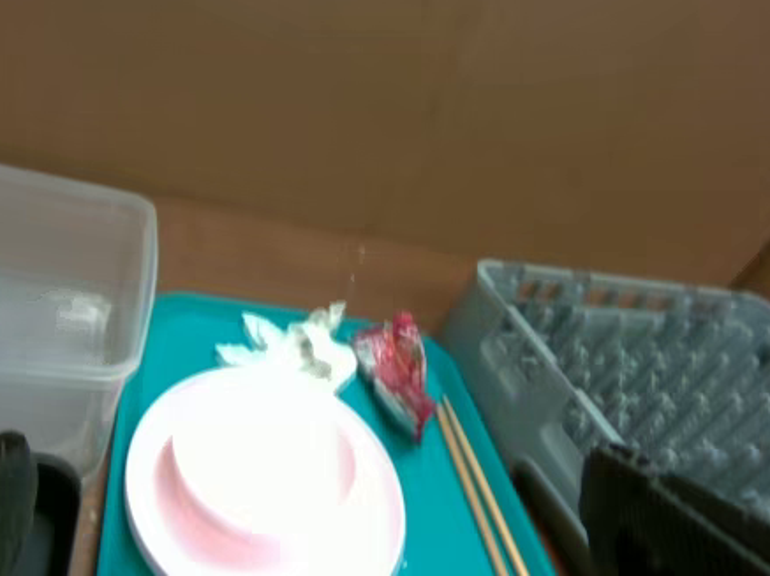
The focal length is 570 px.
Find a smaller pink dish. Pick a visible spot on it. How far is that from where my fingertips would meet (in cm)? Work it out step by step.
Where the fingertips would meet: at (305, 463), depth ≈ 9.5 cm
Smaller pink dish: at (263, 490), depth ≈ 34.3 cm
Ahead = object depth - fingertip depth = 34.3 - 9.5 = 24.8 cm
Right of the fingertips ≈ -2.8 cm
Down from the fingertips ≈ 10.4 cm
Distance = √(ahead² + right² + down²) = √(24.8² + (-2.8)² + 10.4²) = 27.0 cm
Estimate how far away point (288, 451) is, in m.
0.373
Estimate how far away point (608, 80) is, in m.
0.671
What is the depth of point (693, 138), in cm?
74.3
